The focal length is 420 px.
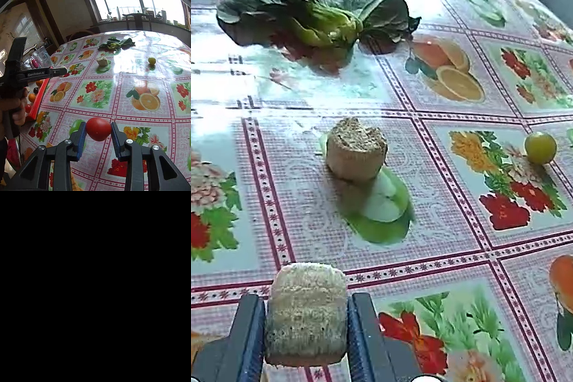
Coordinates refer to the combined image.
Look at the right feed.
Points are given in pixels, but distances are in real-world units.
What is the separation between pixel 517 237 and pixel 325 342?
7.66 inches

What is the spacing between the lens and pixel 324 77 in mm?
306

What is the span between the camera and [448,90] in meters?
0.356

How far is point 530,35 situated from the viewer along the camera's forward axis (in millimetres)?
486

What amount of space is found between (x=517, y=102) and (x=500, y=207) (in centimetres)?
15.2

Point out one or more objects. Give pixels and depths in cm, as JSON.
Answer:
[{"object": "leafy green vegetable", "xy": [317, 18], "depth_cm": 31.3}, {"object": "small green fruit", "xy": [539, 147], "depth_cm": 32.6}]

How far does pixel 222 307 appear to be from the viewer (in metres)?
0.169

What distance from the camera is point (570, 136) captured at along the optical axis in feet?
1.241

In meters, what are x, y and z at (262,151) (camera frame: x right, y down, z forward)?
(-0.069, -0.023, 0.238)

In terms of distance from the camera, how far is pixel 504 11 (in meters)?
0.497

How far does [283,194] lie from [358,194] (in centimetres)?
4.4

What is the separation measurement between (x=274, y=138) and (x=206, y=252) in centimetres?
9.1

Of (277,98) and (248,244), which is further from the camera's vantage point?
(277,98)

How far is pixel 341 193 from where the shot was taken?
9.44 inches

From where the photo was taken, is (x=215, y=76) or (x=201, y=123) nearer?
(x=201, y=123)

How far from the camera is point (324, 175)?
24.3cm

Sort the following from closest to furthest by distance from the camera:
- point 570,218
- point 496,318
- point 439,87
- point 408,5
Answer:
point 496,318
point 570,218
point 439,87
point 408,5

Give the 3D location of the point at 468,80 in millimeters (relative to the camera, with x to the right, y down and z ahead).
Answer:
(83, -101, 380)
